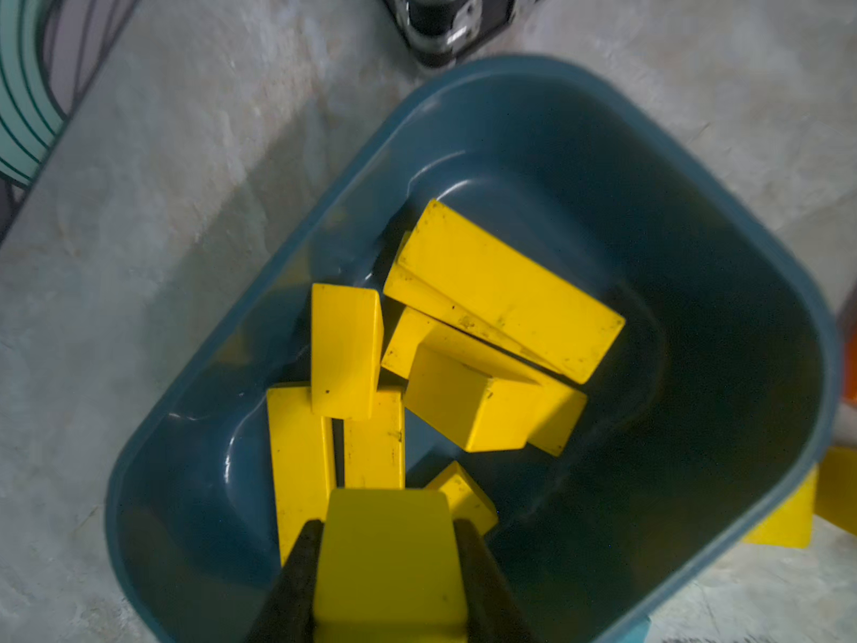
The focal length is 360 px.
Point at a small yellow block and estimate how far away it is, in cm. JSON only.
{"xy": [299, 430], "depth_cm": 18.0}
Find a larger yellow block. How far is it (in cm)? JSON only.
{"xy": [559, 407], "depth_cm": 16.4}
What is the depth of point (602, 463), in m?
0.16
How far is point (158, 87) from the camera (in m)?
0.20
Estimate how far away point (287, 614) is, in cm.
6.3
